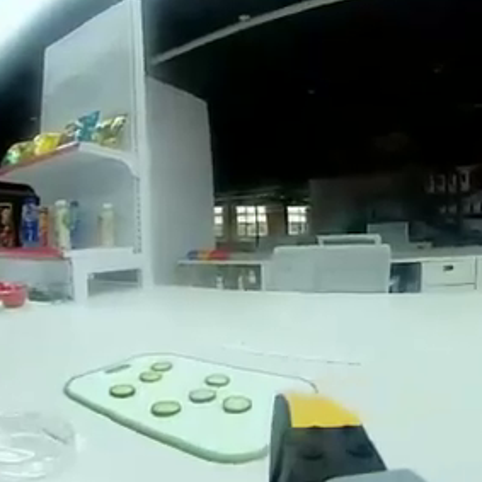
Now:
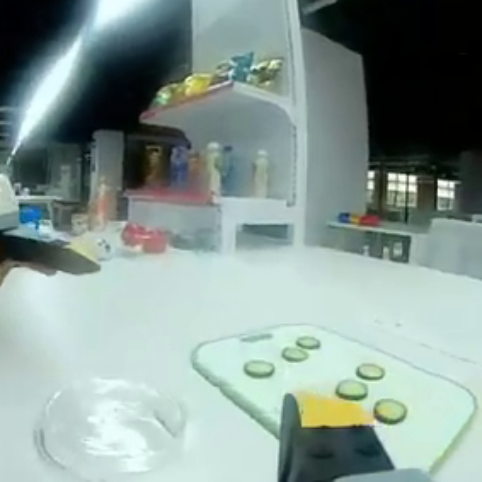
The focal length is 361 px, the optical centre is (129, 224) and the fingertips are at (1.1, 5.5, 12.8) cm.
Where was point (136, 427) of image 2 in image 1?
[28, 441]
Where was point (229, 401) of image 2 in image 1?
[102, 416]
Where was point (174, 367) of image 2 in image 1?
[50, 396]
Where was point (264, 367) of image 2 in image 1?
[126, 388]
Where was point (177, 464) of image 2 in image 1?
[73, 467]
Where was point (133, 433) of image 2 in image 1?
[27, 446]
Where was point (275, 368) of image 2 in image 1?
[135, 389]
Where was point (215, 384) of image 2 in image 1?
[88, 405]
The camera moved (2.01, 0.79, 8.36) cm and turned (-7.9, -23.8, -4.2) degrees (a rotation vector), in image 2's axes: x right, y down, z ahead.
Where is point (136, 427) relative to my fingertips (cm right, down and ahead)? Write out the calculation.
In image 1: (28, 441)
Lens distortion: too large to triangulate
Estimated depth ≈ 24.4 cm
Right of the camera ≈ 0.5 cm
Down from the camera ≈ 15.5 cm
Offset = (right, down, depth) - fingertips = (0.5, 15.5, 24.4) - (1.1, 5.5, 12.8) = (-0.6, 10.0, 11.6) cm
Between the fingers? no
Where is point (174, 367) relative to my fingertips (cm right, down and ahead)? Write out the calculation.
In image 1: (50, 396)
Lens distortion: too large to triangulate
Estimated depth ≈ 34.7 cm
Right of the camera ≈ 4.6 cm
Down from the camera ≈ 14.6 cm
Offset = (right, down, depth) - fingertips = (4.6, 14.6, 34.7) - (1.1, 5.5, 12.8) = (3.5, 9.1, 21.9) cm
Between the fingers? no
